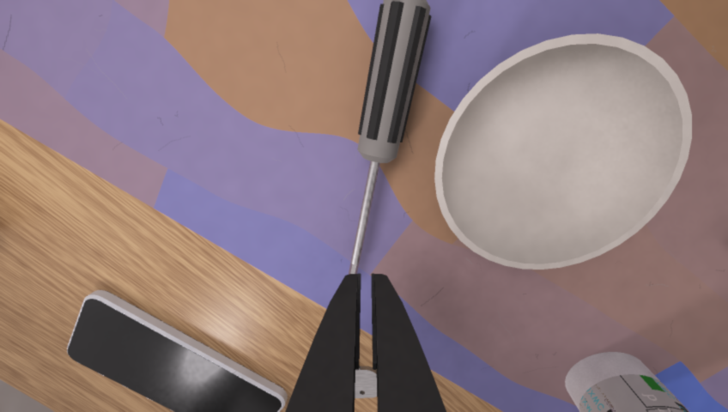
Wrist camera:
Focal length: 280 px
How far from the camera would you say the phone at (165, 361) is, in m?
About 0.200 metres

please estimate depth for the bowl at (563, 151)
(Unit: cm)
About 12.8 centimetres

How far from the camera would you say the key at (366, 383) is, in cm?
About 19.6 centimetres

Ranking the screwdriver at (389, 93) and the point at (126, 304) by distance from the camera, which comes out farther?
The point at (126, 304)

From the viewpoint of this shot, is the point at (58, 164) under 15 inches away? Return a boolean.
True

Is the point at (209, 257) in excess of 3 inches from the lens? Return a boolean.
True

